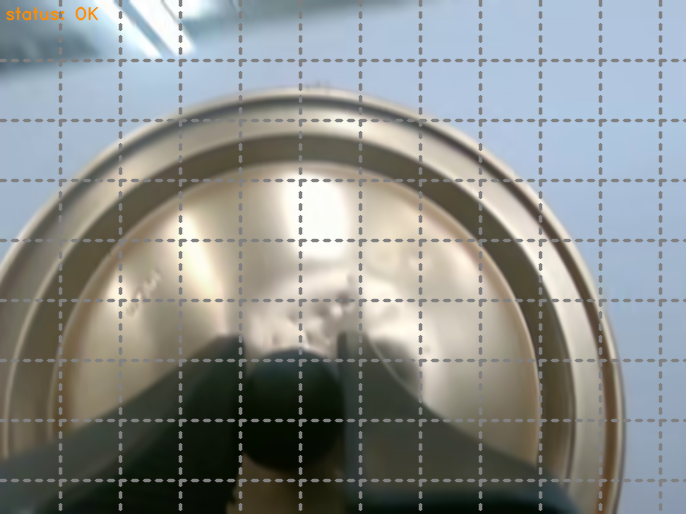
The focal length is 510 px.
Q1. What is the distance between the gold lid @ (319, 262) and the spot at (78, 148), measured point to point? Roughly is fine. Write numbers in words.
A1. thirty-three centimetres

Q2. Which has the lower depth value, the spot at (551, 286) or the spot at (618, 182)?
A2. the spot at (551, 286)

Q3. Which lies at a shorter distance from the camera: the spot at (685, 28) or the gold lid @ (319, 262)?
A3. the gold lid @ (319, 262)

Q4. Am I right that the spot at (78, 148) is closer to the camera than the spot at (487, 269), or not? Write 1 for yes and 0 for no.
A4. 0

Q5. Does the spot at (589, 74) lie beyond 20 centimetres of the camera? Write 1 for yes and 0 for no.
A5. 1

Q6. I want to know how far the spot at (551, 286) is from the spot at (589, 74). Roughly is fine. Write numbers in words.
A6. twenty-five centimetres

